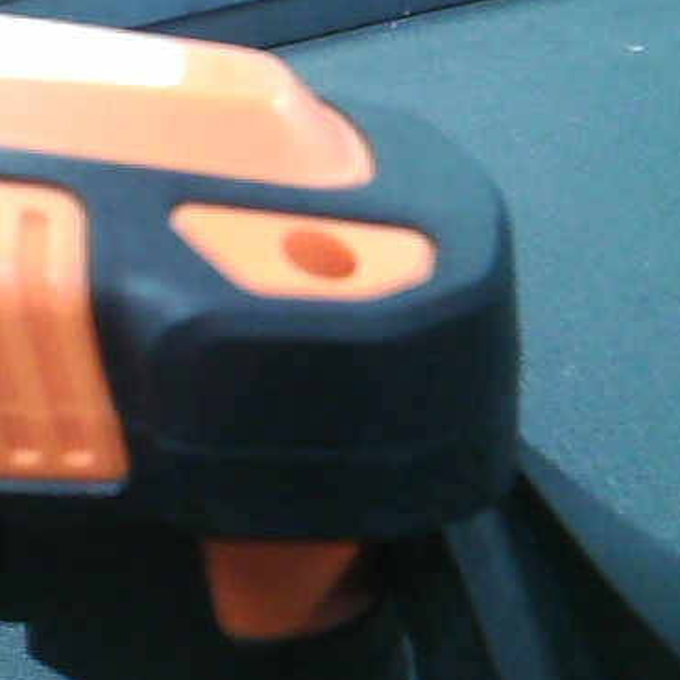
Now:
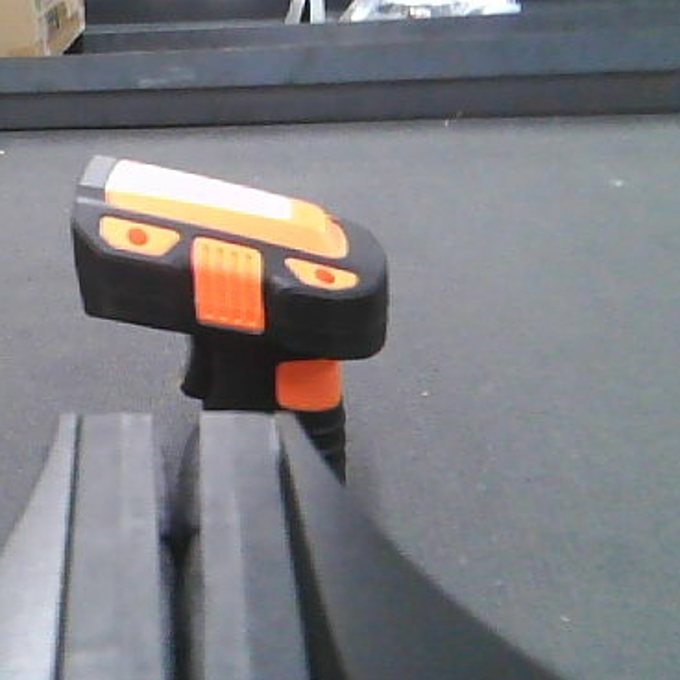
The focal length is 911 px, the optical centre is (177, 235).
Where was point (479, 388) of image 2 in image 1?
[555, 373]
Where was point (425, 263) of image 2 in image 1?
hidden
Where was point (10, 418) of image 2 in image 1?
out of view
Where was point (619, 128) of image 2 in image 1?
out of view
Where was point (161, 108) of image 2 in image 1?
hidden
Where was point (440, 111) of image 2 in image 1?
[384, 13]
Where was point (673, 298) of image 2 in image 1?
out of view
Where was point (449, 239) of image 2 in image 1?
hidden
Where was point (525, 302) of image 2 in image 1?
[575, 223]
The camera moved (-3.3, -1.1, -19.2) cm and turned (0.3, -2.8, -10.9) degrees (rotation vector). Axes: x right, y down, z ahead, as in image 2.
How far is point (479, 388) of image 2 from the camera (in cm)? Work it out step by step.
Same point in image 1: (555, 373)
Lens distortion: small
Corrected for the turn = (555, 373) rotated by (-0.3, 2.8, 10.9) degrees = (574, 456)
Shift in x = 574 − 479 = 95 px
Pixels from centre = 574 − 177 = 397 px
Depth = (focal length × move right − pixels from centre × move ahead) / shift = (911 × (-3.3) − 397 × (-19.2)) / 95 = (-3006.3 − (-7622.4)) / 95 = 4616.1 / 95 = 48.6 cm
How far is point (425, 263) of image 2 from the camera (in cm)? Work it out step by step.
Same point in image 1: hidden, so can't triangulate
Depth ≈ 62.0 cm
